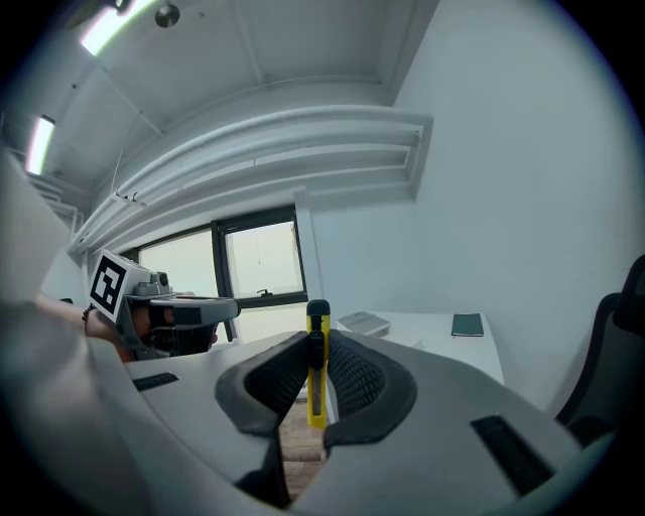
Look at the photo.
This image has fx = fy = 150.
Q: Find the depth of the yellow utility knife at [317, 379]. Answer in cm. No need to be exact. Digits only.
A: 10
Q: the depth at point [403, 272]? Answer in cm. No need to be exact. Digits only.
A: 115
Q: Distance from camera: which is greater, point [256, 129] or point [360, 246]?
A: point [360, 246]
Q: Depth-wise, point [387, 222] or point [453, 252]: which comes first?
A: point [453, 252]
